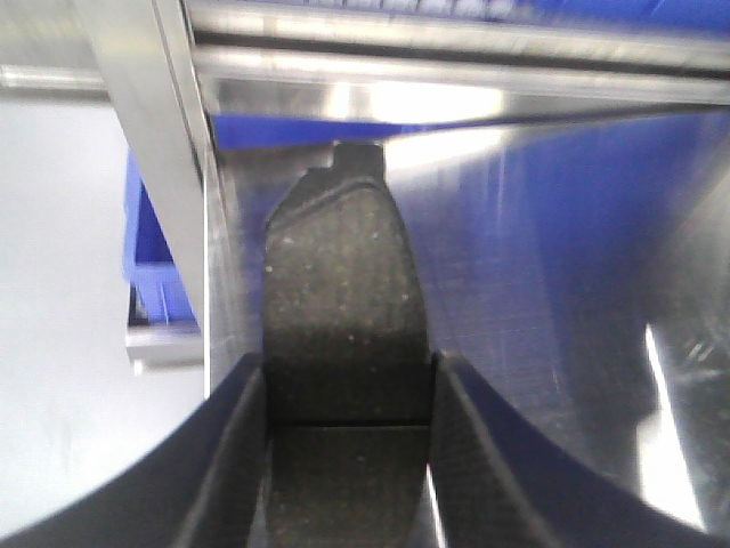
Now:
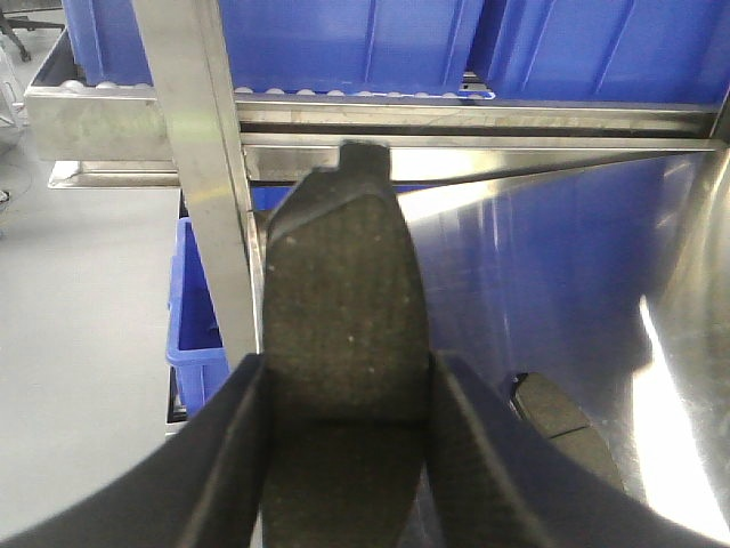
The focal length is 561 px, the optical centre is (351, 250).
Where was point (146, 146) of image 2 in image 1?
[73, 57]
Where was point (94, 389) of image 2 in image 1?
[59, 263]
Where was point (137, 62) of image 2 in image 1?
out of view
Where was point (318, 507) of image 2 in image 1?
moved
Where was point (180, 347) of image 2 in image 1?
[137, 263]
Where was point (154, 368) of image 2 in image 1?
[122, 245]
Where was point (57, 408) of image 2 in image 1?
[21, 280]
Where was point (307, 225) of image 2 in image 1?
moved
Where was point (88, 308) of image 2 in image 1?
[50, 173]
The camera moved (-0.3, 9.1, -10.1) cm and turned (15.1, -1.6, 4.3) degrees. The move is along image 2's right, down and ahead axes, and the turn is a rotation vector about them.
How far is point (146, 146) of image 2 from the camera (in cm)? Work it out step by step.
Same point in image 1: (73, 57)
Lens distortion: small
With the camera's turn undone = (73, 57) rotated by (-15.1, 1.6, -4.3) degrees = (97, 232)
Parallax in y = 232 - 146 = 86 px
Pixels from centre = 232 - 250 = -18 px
Depth = (focal length × move down - pixels from centre × move ahead) / parallax = (561 × 9.1 - (-18) × (-10.1)) / 86 = (5105.1 - 181.8) / 86 = 4923.3 / 86 = 57.2 cm
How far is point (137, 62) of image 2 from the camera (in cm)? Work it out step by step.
Same point in image 1: out of view, so can't triangulate
Depth ≈ 60.4 cm
